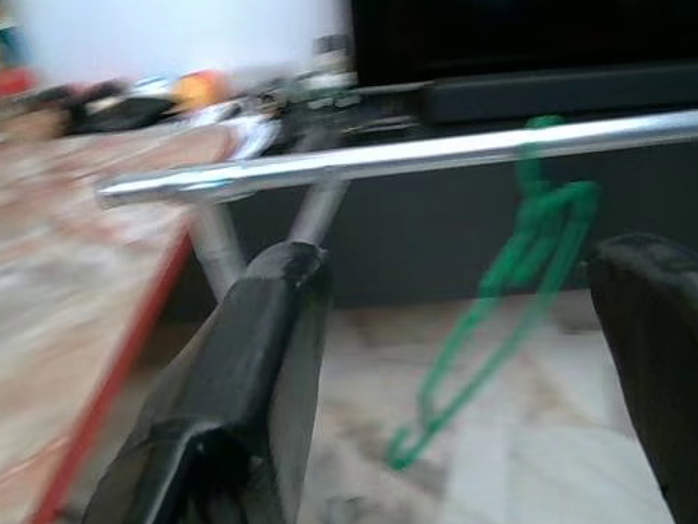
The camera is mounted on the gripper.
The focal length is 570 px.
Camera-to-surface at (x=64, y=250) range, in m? I'd say 0.489m.
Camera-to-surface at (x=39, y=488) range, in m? I'd say 0.281m.
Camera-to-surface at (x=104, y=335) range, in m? I'd say 0.381m.
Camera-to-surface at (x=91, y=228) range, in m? I'd say 0.521m.
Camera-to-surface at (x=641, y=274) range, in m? I'd say 0.080m.
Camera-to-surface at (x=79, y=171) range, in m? I'd say 0.669m.
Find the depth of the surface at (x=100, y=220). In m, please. Maybe 0.534m.
